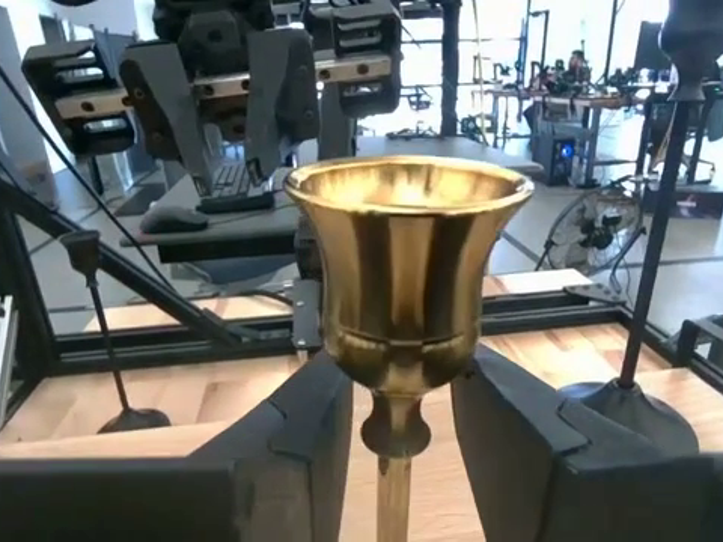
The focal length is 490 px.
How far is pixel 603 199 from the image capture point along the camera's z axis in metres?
3.084

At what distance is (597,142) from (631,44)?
36.59 inches

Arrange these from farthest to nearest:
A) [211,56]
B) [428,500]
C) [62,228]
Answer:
[62,228] > [211,56] > [428,500]

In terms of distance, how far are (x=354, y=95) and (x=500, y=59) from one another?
5.012 metres

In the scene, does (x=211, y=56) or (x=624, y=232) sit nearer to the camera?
(x=211, y=56)

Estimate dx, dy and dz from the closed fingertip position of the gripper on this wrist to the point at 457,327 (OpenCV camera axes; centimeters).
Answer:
(0.6, -1.0, -2.8)

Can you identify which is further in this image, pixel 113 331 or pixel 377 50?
pixel 113 331

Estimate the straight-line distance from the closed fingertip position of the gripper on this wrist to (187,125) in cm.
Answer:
17.1

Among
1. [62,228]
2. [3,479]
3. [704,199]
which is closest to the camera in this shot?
[3,479]

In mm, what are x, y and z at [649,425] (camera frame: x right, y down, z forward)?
(138, 74, 232)

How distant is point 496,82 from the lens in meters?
4.747

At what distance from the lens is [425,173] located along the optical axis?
10.0 centimetres

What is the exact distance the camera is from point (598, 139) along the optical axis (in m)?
4.769

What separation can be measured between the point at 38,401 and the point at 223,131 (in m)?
0.431

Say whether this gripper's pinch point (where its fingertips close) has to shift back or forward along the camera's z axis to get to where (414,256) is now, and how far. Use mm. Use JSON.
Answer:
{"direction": "back", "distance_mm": 36}

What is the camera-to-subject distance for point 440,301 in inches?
3.07

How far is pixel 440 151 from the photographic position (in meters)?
1.139

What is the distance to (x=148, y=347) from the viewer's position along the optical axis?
0.601 metres

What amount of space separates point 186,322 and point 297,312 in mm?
141

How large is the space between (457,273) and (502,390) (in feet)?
0.066

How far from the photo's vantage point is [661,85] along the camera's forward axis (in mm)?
4553

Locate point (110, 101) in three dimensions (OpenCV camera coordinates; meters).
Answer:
(-0.129, -0.087, 0.249)

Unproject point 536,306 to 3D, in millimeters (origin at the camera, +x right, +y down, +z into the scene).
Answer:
(247, 50, 687)

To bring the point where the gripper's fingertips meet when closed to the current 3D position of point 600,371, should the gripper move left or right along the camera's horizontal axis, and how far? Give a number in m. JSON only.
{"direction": "right", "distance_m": 0.256}

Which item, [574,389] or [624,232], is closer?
[574,389]

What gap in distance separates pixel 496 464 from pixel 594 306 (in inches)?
25.58

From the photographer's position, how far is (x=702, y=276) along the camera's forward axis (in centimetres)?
300.7
